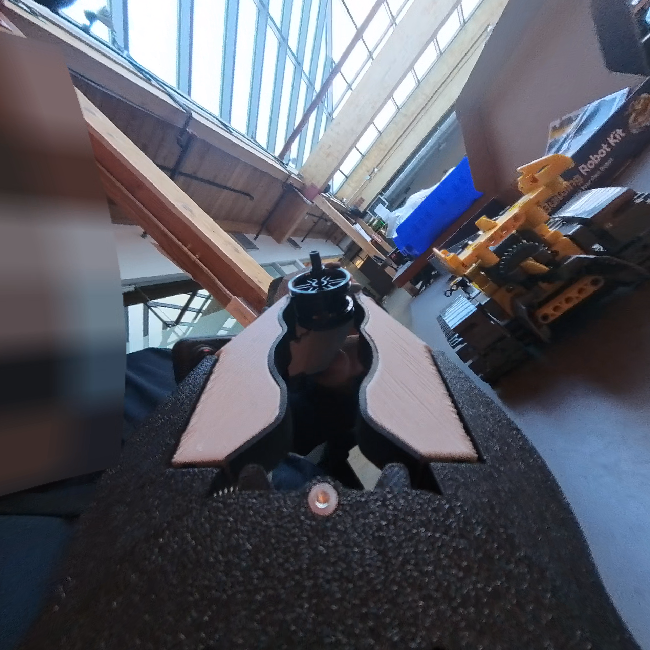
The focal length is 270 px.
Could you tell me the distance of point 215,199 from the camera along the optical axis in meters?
4.141

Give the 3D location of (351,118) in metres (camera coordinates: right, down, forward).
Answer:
(0.477, -3.709, 4.893)

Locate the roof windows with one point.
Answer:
(246, 88)

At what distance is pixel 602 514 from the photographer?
110mm

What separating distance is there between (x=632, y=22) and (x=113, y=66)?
3.012 metres

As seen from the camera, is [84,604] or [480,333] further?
[480,333]

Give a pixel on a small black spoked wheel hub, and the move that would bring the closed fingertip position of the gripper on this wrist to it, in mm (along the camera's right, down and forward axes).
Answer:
(318,291), offset (-3, -2, -22)

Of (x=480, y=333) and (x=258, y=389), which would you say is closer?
(x=258, y=389)

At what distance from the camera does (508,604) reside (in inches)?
1.57

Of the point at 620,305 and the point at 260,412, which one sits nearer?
the point at 260,412

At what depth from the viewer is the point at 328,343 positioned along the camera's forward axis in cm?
15.8

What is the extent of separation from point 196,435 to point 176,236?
3.992 ft

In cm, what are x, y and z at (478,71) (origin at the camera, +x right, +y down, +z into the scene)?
(32.5, -53.5, 57.7)

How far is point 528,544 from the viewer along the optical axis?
49mm

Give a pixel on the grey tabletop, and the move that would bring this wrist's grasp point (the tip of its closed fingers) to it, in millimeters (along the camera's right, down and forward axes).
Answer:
[580,439], offset (130, 72, -15)

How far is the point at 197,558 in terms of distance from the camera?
44 millimetres

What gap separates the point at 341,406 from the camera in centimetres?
31.8

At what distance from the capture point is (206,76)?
3.695 m

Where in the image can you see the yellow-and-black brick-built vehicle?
(527, 267)

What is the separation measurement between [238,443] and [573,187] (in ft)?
1.538

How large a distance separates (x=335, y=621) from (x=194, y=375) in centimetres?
6.8
